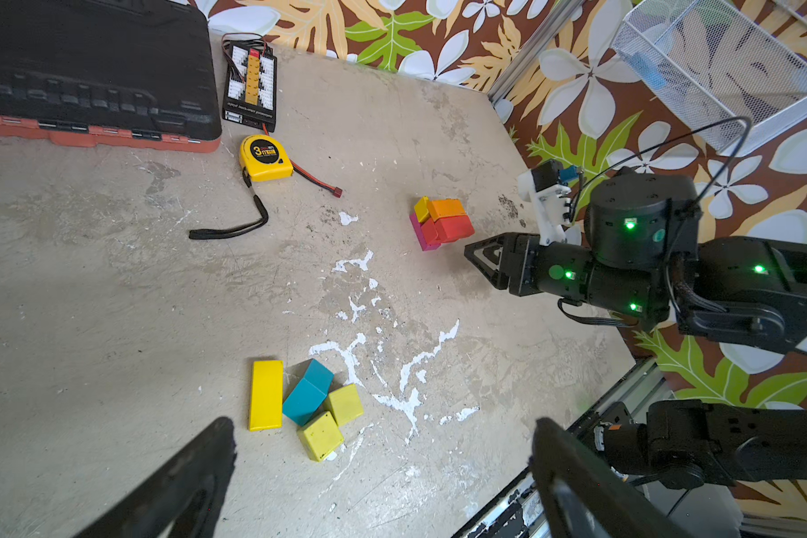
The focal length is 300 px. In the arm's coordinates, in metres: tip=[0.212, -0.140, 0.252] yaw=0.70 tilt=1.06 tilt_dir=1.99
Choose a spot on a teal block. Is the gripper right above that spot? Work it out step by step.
Teal block: pixel (308, 390)
Where the gripper would land: (265, 450)
Gap right in the image ≈ 0.029 m
Gap up in the image ≈ 0.046 m
Image right, in the arm's axes = (cos(yaw), sin(yaw)) = (cos(0.70), sin(0.70)) = (0.765, 0.644)
Image up, in the arm's axes = (-sin(yaw), cos(yaw)) = (-0.644, 0.765)
Move = gap right × image right + gap up × image up = 0.029 × (0.765, 0.644) + 0.046 × (-0.644, 0.765) = (-0.007, 0.054) m
New position = tip + move = (0.212, -0.140) + (-0.007, 0.054) = (0.205, -0.086) m
Length of the move = √((-0.007)² + 0.054²) = 0.054 m
Lined up (within 0.02 m)? 0.054 ≥ 0.02, so no
